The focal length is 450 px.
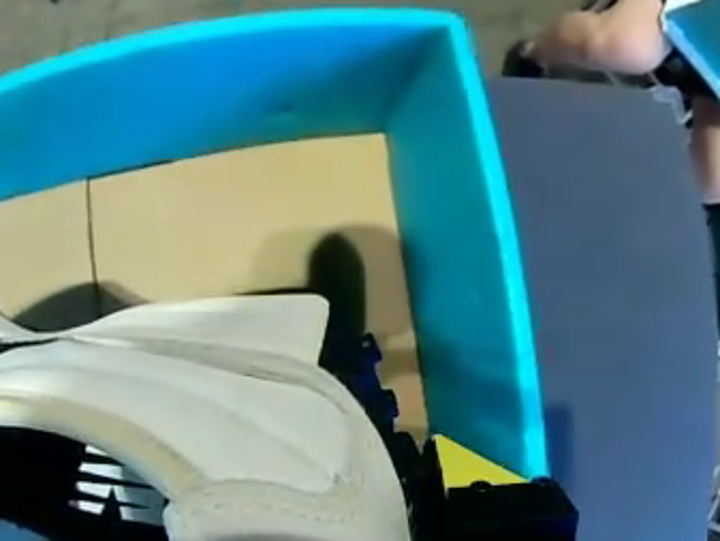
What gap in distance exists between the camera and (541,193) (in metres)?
0.322

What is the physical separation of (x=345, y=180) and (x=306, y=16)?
0.140m

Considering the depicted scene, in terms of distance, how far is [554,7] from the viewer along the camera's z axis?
1.270 m

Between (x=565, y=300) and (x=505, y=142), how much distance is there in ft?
0.427

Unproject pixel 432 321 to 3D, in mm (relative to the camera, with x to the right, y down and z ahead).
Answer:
(42, 30, 260)

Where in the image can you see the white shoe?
(218, 433)

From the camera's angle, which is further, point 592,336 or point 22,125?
point 592,336

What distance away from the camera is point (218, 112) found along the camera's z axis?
224 millimetres

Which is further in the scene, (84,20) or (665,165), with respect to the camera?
(84,20)

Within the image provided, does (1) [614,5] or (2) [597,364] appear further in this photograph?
(1) [614,5]

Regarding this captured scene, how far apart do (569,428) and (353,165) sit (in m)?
0.258

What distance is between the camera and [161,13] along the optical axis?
107.2cm

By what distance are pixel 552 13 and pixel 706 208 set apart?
2.721 feet

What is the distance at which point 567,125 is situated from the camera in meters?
0.332

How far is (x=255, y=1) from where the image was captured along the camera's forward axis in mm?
1115

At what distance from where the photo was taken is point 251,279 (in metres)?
0.282

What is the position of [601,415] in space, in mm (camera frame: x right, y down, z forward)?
(195, 120, 316)

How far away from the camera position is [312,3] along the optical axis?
3.739ft
